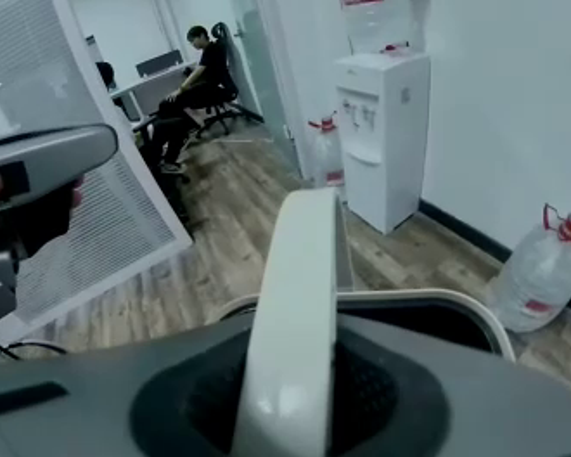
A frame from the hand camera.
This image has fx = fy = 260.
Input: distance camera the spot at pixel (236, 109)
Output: Roughly 129.4 inches
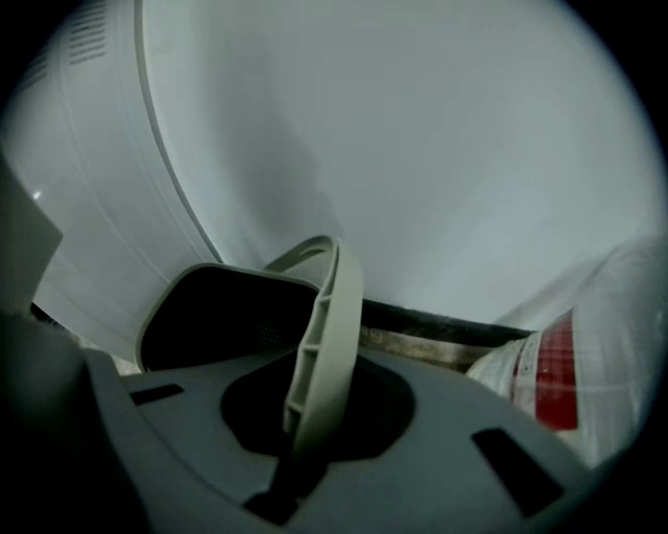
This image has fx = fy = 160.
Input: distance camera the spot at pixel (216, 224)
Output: Roughly 8.6 inches
